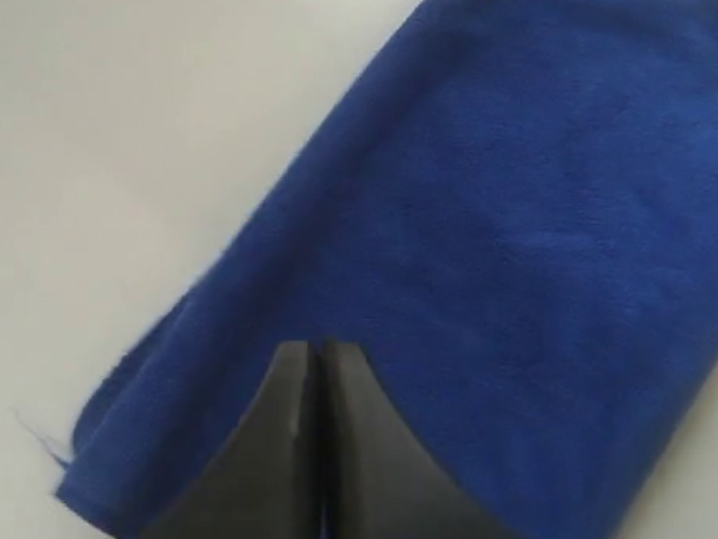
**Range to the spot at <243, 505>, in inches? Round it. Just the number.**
3

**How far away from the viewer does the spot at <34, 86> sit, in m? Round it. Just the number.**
0.33

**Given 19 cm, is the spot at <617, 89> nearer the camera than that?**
No.

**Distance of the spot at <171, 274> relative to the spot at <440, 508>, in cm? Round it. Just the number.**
24

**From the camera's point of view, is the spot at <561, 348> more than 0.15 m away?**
Yes.

